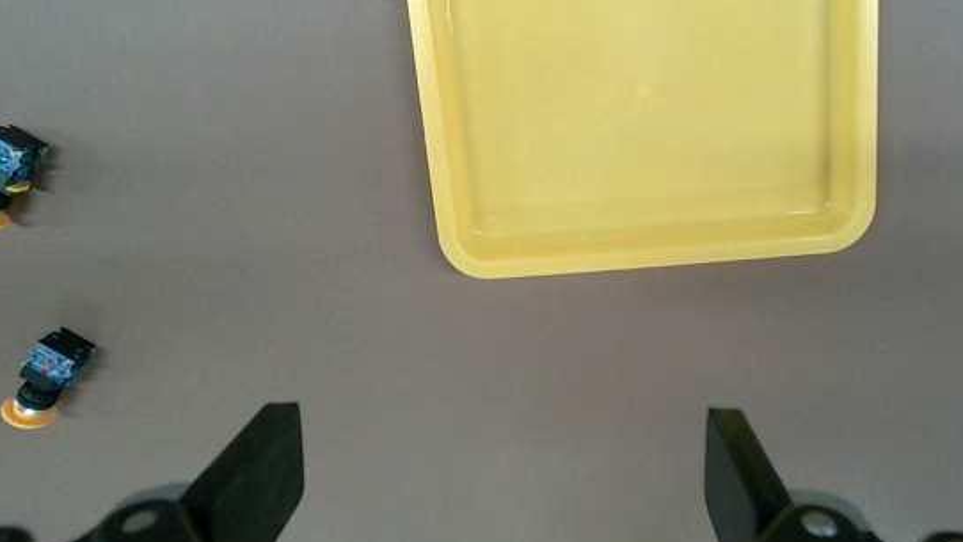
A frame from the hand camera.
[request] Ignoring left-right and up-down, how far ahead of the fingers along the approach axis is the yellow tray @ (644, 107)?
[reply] 374 mm.
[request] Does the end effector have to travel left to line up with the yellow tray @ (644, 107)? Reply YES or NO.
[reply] NO.
